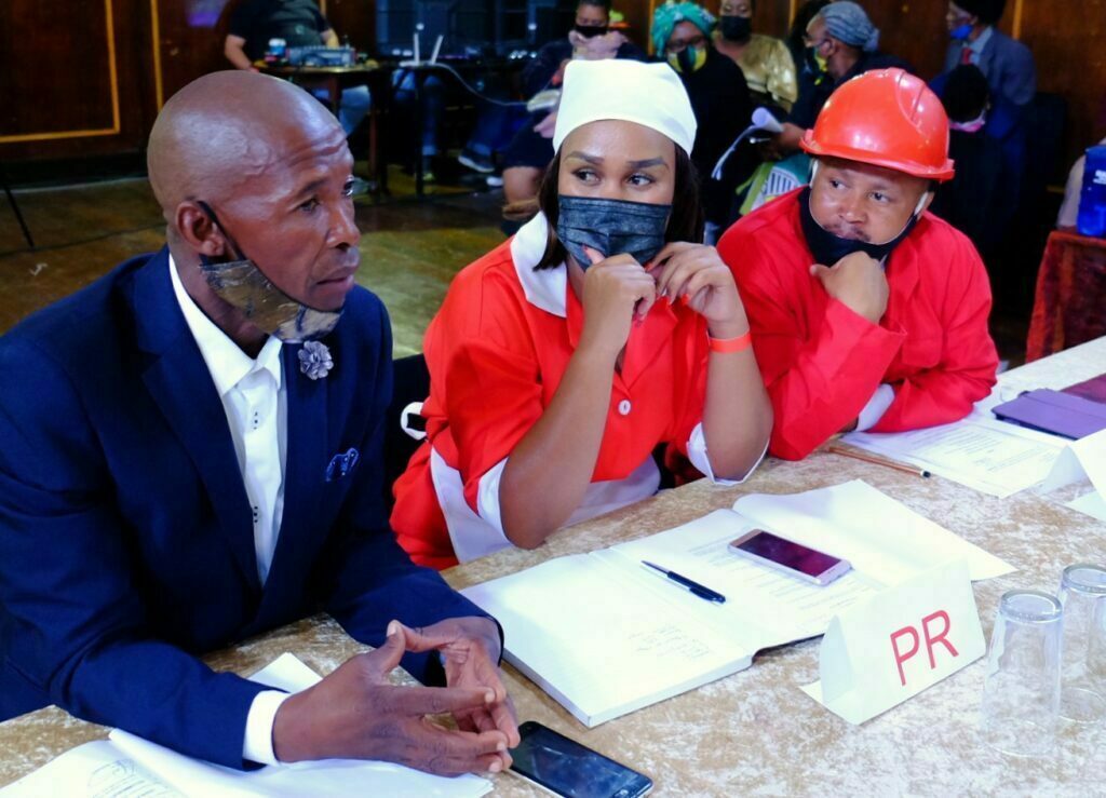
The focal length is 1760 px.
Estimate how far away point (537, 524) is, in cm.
183.4
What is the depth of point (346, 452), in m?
1.679
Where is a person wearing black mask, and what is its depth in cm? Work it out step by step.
Pixel: (587, 338)
Edges: (480, 555), (684, 91)
Span in the image = √((684 - 480)² + (555 - 91)²) = 507 px
Physical span ≈ 57.4 cm
Depth = focal length × physical span / span in the image = 1760 × 57.4 / 507 = 199.3 cm
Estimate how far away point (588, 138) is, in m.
1.966
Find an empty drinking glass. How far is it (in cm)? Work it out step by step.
Pixel: (1023, 674)
Edges: (1016, 754), (1029, 591)
Span in the image = √((1029 - 1016)² + (754 - 591)²) = 164 px
Physical span ≈ 14.0 cm
Depth = focal length × physical span / span in the image = 1760 × 14.0 / 164 = 150.2 cm
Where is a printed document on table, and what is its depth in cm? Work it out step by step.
Pixel: (687, 636)
Edges: (506, 653), (1001, 560)
Span in the image = √((1001 - 506)² + (653 - 560)²) = 504 px
Physical span ≈ 48.7 cm
Depth = focal length × physical span / span in the image = 1760 × 48.7 / 504 = 170.1 cm
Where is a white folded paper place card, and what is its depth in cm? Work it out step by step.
Pixel: (900, 645)
Edges: (815, 700), (972, 594)
Span in the image = √((972 - 815)² + (700 - 594)²) = 189 px
Physical span ≈ 16.8 cm
Depth = focal length × physical span / span in the image = 1760 × 16.8 / 189 = 156.4 cm
